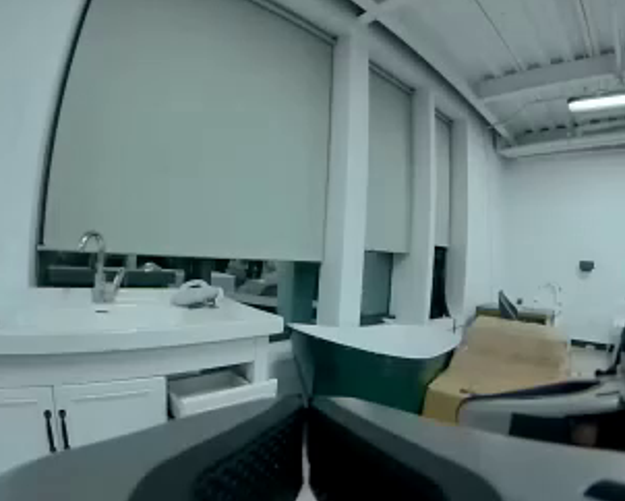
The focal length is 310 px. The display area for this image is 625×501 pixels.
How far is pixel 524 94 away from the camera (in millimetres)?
2766

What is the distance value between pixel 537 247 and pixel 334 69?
3.649 meters

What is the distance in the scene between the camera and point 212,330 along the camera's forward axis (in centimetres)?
85.7

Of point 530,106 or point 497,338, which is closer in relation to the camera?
point 497,338

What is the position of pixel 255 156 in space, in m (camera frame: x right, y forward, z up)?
(-0.326, 1.733, 0.543)

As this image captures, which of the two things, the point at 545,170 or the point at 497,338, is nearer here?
the point at 497,338

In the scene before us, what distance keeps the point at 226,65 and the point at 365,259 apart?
6.041ft

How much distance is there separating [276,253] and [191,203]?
58.6 cm

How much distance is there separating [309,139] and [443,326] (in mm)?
2236

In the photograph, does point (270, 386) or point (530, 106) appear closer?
point (270, 386)

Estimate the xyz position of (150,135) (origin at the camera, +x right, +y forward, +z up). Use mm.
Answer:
(-777, 1342, 552)

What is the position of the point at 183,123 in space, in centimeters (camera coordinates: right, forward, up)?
(-65.4, 144.6, 64.7)

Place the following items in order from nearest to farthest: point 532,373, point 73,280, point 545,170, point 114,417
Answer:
point 114,417, point 532,373, point 73,280, point 545,170

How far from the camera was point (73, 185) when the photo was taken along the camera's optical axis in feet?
3.721

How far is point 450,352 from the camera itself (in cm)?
156.5

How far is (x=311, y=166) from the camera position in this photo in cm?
201.1

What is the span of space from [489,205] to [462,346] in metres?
2.787

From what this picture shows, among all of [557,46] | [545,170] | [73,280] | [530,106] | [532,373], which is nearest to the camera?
[532,373]

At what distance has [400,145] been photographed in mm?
2687

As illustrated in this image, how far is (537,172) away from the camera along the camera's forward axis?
3.860m

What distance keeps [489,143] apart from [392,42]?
7.576ft

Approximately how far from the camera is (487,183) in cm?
368.4

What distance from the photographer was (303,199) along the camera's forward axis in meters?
1.969
